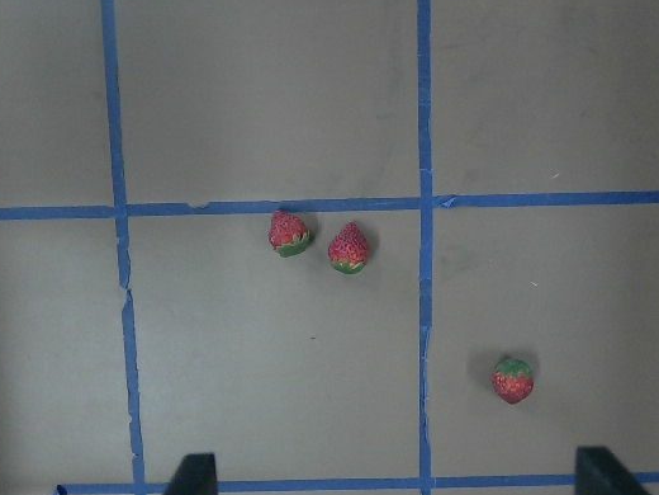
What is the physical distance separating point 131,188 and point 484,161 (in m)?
0.28

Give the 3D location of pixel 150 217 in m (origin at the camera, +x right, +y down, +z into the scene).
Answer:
(-0.143, -0.024, 0.476)

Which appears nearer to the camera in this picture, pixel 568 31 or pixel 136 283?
pixel 568 31

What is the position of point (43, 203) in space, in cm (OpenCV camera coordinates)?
(-22.8, -3.5, 47.7)

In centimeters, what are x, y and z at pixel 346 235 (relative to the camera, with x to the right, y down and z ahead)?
(1.3, -0.9, 45.6)

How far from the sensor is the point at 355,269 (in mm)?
455

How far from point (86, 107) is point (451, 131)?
284mm

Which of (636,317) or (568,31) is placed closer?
(568,31)

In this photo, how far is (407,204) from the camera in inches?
18.40

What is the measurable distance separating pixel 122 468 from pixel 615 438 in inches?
16.60

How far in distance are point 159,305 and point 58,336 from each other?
0.291ft

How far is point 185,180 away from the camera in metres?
0.47

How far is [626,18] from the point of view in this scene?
1.443 feet

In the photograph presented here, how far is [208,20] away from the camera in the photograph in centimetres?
45.1

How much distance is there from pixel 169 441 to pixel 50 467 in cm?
10.7

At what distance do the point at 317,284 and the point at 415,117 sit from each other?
15.4cm

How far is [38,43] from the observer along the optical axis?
1.504 ft

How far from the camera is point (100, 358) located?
49.5 centimetres

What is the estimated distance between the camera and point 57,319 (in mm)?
491

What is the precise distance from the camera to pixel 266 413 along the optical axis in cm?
49.8
